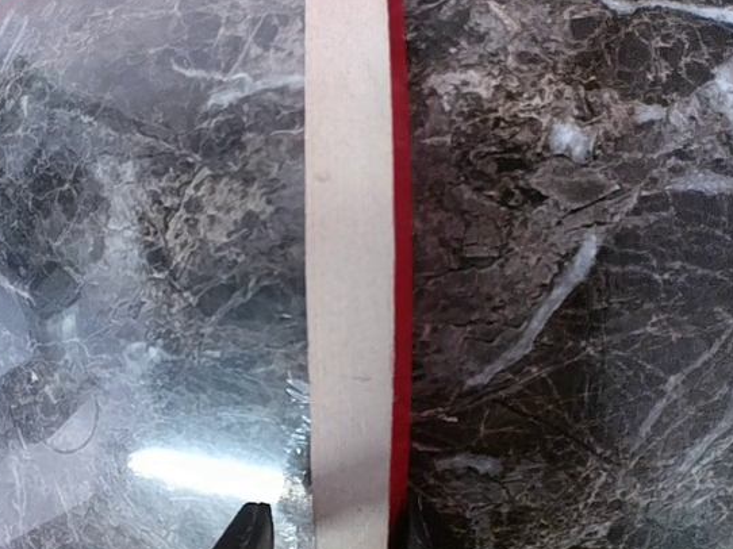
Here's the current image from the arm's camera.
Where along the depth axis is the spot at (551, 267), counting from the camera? It's about 8.9 centimetres away.
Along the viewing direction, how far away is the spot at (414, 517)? I'd say 8.4 centimetres.
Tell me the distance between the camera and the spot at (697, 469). The camera is 8.2 centimetres from the spot at (697, 469).
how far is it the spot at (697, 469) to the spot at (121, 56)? Estimated: 18.6 centimetres.
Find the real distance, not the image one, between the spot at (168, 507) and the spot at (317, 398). Roughly 7.4 centimetres.
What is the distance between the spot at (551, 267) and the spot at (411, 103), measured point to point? Close to 4.5 centimetres.
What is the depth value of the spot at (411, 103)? I'd say 9.4 centimetres.
